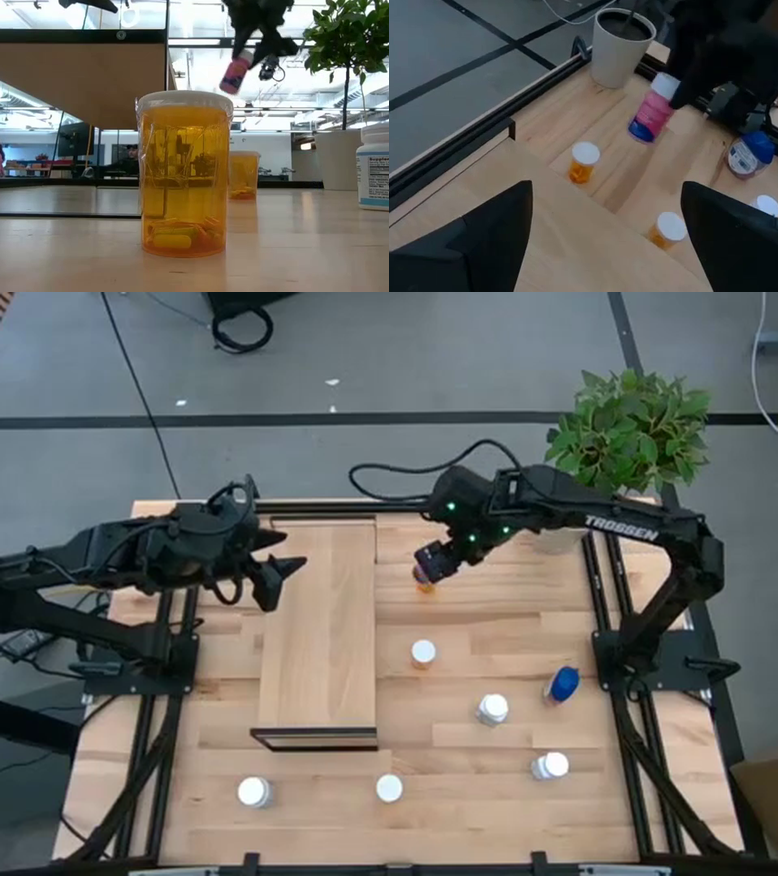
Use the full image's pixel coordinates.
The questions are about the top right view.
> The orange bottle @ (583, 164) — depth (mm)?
470
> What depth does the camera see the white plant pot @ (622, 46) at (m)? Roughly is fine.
0.60
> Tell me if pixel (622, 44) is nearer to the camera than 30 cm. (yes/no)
no
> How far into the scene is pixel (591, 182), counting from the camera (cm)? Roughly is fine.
53
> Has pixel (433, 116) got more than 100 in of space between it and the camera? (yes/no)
no
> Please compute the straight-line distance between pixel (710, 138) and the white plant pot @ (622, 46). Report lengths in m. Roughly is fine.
0.28
